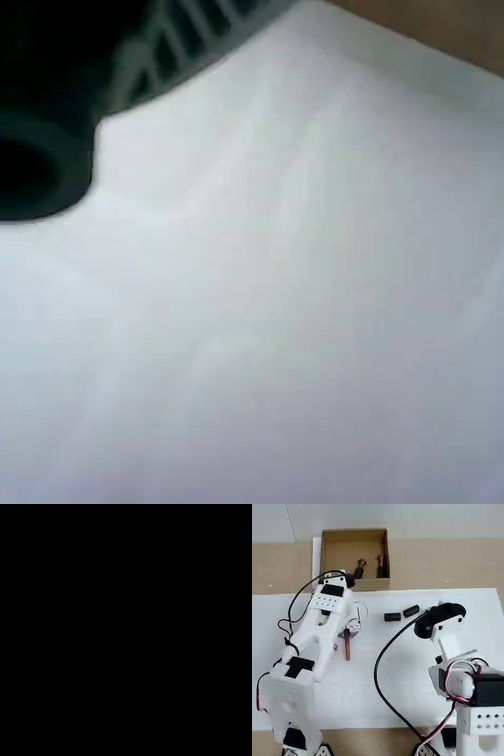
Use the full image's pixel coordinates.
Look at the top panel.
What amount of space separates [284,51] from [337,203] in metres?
0.084

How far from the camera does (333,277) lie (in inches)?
10.31

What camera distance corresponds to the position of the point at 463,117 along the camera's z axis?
10.60 inches

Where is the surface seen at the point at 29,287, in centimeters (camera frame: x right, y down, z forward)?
(-11.2, 1.8, 23.4)

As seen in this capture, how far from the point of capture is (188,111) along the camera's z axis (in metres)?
0.243

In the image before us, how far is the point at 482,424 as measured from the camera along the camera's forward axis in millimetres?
282

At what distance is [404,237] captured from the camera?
26.8 cm

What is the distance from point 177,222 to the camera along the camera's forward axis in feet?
0.806

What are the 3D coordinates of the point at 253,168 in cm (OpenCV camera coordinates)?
(0.1, -4.4, 25.1)

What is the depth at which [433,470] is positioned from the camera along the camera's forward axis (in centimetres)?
27.8

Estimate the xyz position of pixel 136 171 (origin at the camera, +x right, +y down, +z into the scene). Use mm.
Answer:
(-59, -41, 241)

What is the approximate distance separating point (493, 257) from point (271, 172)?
0.133m

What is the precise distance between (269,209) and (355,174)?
50mm

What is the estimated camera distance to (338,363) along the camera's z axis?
0.265m

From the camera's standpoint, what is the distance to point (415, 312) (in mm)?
271

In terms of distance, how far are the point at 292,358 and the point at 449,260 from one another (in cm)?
10.2

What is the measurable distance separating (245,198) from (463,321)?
140mm

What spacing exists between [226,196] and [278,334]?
7.9 centimetres
